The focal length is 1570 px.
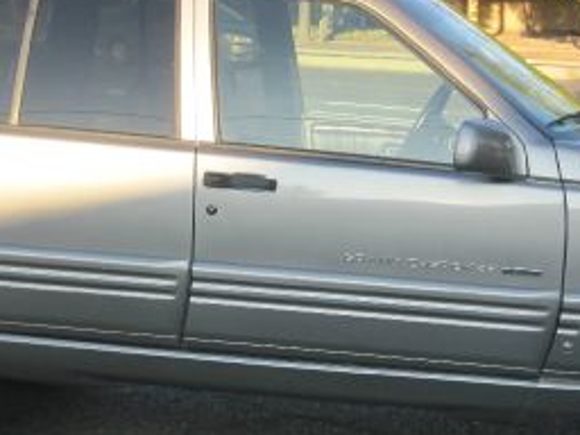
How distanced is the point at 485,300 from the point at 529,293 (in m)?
0.14

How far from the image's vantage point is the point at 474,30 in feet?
20.2

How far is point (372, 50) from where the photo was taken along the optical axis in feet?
18.0

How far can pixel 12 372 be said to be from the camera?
5647 mm

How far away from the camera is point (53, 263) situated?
5.46 meters

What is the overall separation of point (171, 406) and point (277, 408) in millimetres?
462

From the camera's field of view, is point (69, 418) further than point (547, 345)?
Yes

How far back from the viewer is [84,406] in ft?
22.2

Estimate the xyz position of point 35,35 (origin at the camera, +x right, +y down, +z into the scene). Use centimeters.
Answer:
(-91, -65, 564)

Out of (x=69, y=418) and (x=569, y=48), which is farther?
(x=569, y=48)

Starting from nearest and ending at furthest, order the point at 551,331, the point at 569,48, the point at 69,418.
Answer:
the point at 551,331, the point at 69,418, the point at 569,48

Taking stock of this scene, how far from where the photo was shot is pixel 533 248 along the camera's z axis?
513cm

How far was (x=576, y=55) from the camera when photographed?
2060 inches

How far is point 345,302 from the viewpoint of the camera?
207 inches

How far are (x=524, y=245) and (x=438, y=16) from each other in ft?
3.56

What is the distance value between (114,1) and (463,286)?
1619mm

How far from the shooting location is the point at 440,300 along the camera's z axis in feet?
17.0

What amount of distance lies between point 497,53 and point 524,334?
131 cm

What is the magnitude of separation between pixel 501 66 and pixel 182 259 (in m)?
1.39

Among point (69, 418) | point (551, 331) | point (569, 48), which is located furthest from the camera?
point (569, 48)

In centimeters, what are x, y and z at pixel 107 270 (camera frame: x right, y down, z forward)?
(-63, 18, 542)

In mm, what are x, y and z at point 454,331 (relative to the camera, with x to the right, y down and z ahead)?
(546, 380, 5207)
